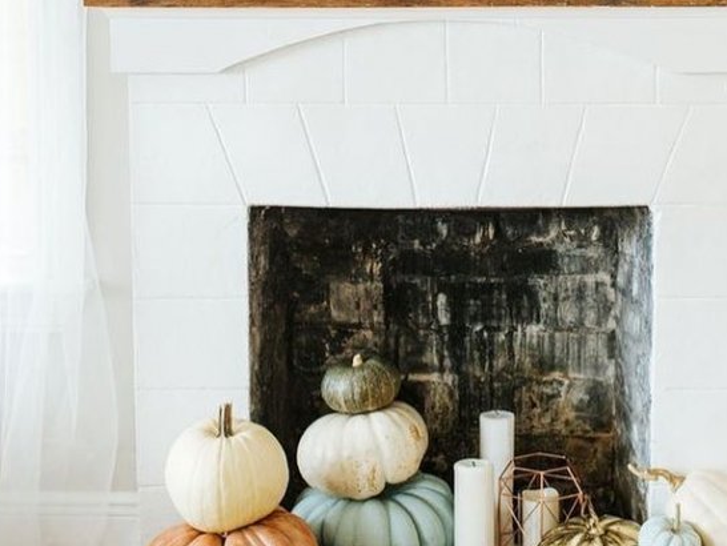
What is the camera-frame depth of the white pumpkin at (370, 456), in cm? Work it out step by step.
Opposite edges: (296, 450), (427, 450)
Real size parallel to the image plane: about 26.4 cm
Size in pixels = 427 - 296 = 131 px
Focal length: about 1310 px
Distance from the camera = focal length * real size / size in pixels = 1310 * 26.4 / 131 = 264.0 cm
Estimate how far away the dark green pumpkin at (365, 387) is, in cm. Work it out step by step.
Opposite edges: (321, 384), (401, 384)
Real size parallel to the image plane: about 16.4 cm
Size in pixels = 401 - 321 = 80 px
Distance from the camera = focal length * real size / size in pixels = 1310 * 16.4 / 80 = 268.5 cm
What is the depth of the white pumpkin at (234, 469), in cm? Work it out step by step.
Opposite edges: (224, 403), (224, 534)
Real size parallel to the image plane: about 24.4 cm
Size in pixels = 534 - 403 = 131 px
Distance from the camera = focal length * real size / size in pixels = 1310 * 24.4 / 131 = 244.0 cm
